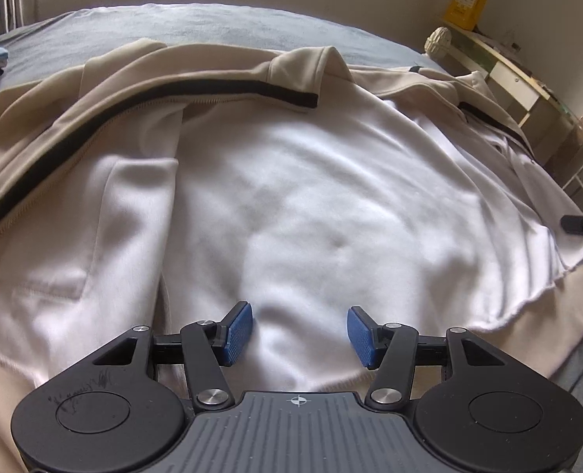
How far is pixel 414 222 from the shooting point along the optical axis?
0.21 metres

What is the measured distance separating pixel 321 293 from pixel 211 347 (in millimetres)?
84

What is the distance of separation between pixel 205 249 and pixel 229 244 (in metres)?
0.01

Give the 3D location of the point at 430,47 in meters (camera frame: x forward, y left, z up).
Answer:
(0.767, -0.468, 0.656)

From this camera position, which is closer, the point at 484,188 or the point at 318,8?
the point at 484,188

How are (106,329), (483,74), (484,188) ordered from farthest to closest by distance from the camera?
(483,74), (484,188), (106,329)

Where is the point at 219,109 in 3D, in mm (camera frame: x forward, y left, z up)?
(230, 62, 109)

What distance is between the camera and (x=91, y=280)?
0.404ft

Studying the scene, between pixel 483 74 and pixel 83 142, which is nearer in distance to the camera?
pixel 83 142

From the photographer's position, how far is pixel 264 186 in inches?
7.65

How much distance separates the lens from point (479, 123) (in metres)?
0.37

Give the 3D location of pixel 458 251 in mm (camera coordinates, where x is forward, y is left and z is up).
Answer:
(210, -135, -12)

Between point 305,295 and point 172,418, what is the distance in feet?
0.35

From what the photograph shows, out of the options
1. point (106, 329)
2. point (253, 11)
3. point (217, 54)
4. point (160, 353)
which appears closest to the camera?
point (160, 353)

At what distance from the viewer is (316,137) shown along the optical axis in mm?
246

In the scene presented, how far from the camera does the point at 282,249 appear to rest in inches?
6.67

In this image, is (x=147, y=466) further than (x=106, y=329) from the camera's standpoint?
No

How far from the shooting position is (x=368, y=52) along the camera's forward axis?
49.9 cm

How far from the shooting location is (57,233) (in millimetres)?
130

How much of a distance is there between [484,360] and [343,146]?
214mm

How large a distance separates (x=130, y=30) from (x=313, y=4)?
109.8cm

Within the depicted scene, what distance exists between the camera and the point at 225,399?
0.200 ft

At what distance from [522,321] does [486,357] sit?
187 mm
